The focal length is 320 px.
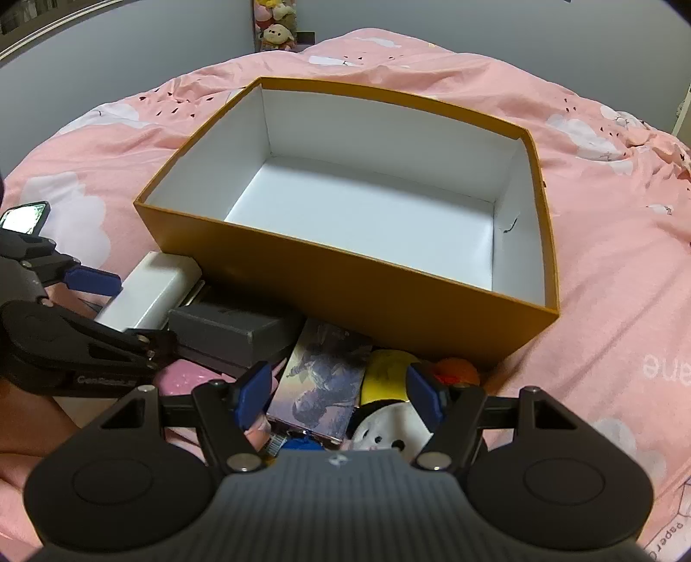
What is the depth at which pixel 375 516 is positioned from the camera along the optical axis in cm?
4.2

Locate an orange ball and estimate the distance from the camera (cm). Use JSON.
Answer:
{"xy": [458, 372], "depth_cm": 21.8}

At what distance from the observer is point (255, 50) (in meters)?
1.576

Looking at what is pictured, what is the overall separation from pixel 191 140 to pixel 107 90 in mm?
1289

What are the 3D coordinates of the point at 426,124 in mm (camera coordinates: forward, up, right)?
(304, 174, 93)

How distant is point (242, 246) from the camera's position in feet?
0.703

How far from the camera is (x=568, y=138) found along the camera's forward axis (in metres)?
0.409

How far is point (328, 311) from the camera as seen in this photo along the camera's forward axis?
0.819ft

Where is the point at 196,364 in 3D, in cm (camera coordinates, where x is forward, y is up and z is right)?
(20.9, -5.4, -10.1)

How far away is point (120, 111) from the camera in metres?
0.333

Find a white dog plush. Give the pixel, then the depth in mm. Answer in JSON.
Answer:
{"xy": [389, 432], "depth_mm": 177}

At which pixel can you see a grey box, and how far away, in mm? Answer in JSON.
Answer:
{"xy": [233, 333], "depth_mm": 196}

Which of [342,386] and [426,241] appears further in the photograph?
[426,241]

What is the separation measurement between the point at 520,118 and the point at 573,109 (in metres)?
0.200

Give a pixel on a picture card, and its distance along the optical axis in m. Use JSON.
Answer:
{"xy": [324, 381], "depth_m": 0.232}

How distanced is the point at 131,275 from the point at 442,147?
33.1 cm

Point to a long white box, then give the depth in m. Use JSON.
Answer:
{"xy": [151, 298], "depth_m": 0.208}

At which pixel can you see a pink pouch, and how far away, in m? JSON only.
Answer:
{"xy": [182, 381], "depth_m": 0.191}

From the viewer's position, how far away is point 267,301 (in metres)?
0.257

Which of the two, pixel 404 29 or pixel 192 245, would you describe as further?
pixel 404 29

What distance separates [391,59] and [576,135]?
0.500 m

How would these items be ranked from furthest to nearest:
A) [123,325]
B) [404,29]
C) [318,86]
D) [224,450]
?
[404,29], [318,86], [123,325], [224,450]

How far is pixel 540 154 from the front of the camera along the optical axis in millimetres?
381
